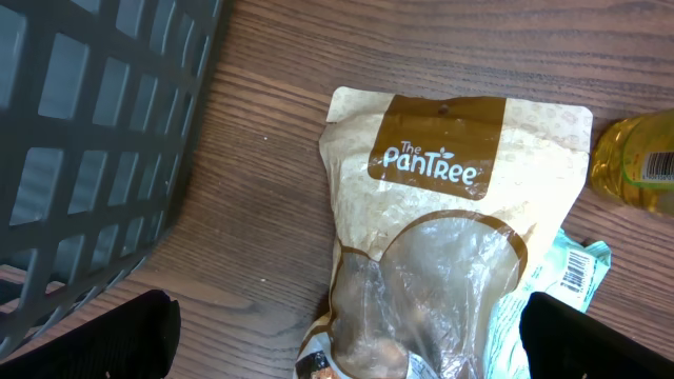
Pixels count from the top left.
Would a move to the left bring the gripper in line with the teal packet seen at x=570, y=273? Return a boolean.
False
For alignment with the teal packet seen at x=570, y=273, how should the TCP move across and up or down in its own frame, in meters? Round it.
0.15 to the right, 0.07 down
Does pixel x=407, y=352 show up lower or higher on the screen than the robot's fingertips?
Lower
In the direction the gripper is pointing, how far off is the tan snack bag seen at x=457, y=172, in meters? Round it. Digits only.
0.11
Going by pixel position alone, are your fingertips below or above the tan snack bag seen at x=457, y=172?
Below
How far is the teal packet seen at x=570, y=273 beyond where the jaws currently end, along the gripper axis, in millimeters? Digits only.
100
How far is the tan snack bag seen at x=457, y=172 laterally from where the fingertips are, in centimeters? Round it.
7 to the right
